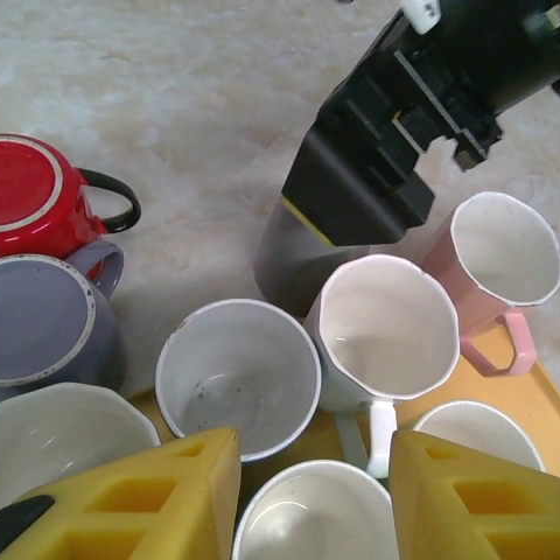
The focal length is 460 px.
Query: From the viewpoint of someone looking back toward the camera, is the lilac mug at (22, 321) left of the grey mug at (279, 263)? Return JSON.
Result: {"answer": "no"}
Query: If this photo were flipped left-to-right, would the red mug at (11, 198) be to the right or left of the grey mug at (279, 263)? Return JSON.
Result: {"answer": "right"}
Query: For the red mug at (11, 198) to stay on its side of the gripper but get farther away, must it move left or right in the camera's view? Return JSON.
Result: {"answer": "left"}
